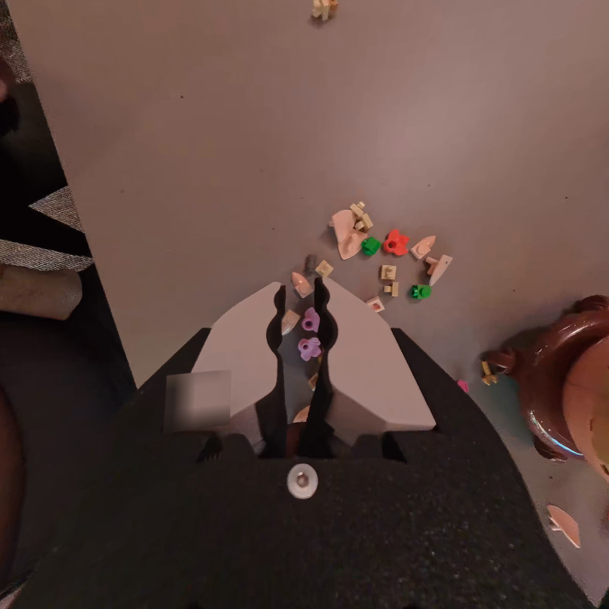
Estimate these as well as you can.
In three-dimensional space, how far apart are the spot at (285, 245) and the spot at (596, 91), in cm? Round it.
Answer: approx. 20 cm
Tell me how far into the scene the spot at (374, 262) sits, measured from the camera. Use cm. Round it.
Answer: approx. 15 cm
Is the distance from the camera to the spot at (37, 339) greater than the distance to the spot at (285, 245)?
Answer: yes
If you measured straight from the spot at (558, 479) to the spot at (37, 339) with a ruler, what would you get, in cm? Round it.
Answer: approx. 42 cm
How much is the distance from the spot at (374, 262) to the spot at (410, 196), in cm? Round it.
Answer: approx. 4 cm
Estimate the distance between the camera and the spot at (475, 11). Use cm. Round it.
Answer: approx. 14 cm
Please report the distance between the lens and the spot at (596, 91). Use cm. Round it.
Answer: approx. 14 cm
